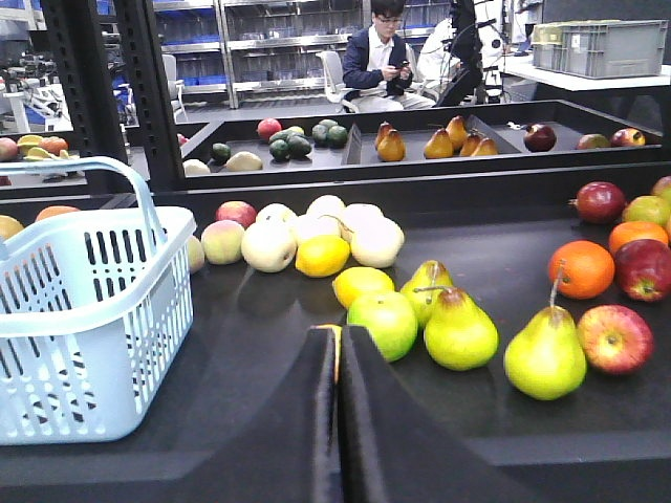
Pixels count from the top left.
Tell me the width of the pear at [459, 332] in the real world. [m]
0.075 m.

open gripper how much for the lemon at [322, 256] (m)?
0.080 m.

